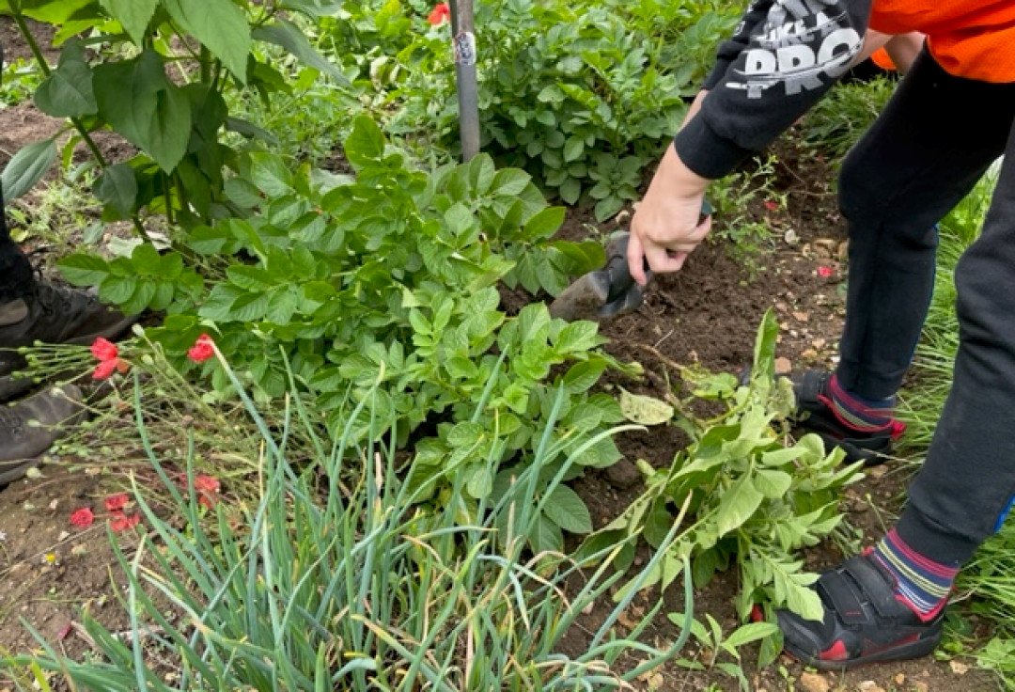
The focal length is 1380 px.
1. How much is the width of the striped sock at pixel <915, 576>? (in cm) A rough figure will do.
6 centimetres
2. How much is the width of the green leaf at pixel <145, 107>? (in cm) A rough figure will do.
10 centimetres
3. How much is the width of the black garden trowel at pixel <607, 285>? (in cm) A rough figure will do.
7 centimetres
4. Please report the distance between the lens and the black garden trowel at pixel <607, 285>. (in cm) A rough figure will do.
183 centimetres
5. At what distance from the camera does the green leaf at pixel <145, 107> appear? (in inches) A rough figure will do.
70 inches
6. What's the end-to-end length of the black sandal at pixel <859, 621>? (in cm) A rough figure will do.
21 centimetres
